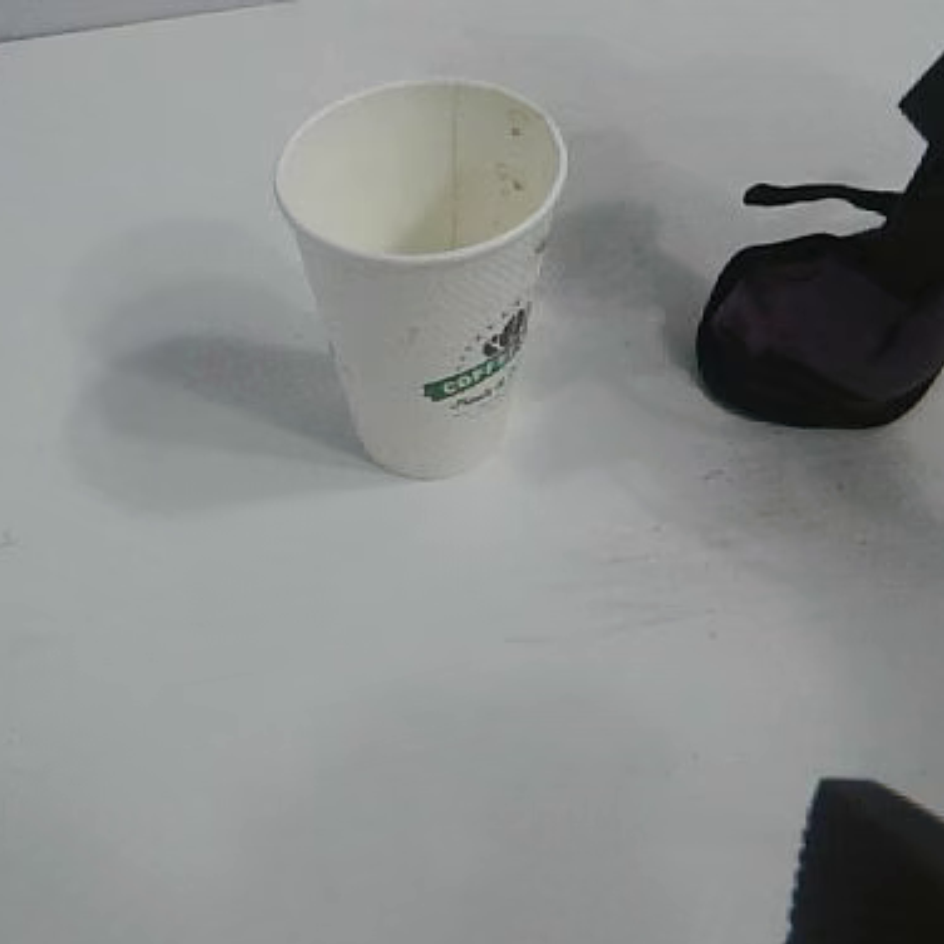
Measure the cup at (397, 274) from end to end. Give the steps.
Physical size ≈ 12.5 cm
Opposite edges: (359, 438), (442, 81)
Size in the image = sqrt((442 - 359)^2 + (438 - 81)^2) = 367 px
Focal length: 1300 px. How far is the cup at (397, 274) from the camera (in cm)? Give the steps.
Depth = focal length * physical size / size in the image = 1300 * 12.5 / 367 = 44.3 cm
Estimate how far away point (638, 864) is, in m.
0.384
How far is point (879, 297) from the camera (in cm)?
46.8
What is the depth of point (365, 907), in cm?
38.3
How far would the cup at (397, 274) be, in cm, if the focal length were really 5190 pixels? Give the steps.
Depth = focal length * physical size / size in the image = 5190 * 12.5 / 367 = 176.8 cm
